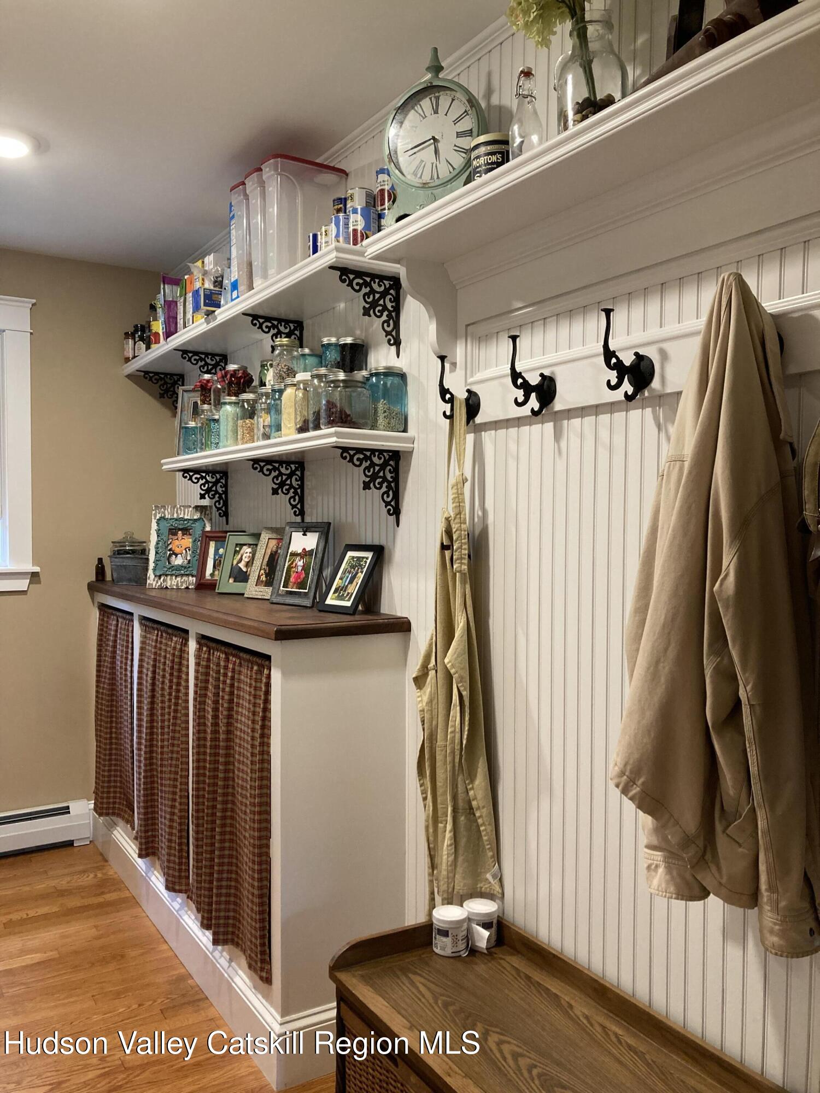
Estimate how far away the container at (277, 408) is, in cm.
264.3
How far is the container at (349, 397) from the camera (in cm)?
221.6
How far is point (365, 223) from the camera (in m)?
2.27
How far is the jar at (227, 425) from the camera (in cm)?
282.5
